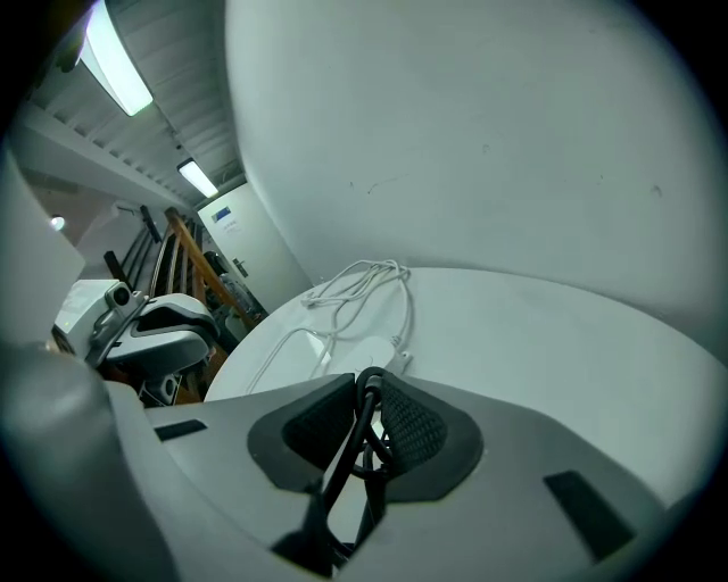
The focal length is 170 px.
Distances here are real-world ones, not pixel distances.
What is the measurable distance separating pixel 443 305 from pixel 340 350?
0.17 metres

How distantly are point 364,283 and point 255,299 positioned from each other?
284.1 cm

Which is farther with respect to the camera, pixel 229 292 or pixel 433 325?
pixel 229 292

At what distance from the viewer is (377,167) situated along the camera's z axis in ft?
0.94

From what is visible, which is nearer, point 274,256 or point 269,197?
point 269,197

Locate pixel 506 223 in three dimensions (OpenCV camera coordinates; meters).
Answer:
(0.175, -0.082, 0.173)

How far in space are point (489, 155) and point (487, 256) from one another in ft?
0.46

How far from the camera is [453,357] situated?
0.17 m

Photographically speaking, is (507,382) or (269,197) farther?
(269,197)

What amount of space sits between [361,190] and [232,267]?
2.73 meters

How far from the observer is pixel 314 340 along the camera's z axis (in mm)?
312

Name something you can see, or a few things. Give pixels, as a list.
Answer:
- strip [366,349]

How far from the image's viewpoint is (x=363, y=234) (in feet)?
1.62

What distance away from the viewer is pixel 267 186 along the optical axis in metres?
1.21

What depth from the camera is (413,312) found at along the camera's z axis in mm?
250

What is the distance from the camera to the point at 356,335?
0.877ft

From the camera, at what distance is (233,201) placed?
1.95 metres

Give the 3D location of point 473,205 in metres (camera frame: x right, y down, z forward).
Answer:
(0.143, -0.112, 0.196)
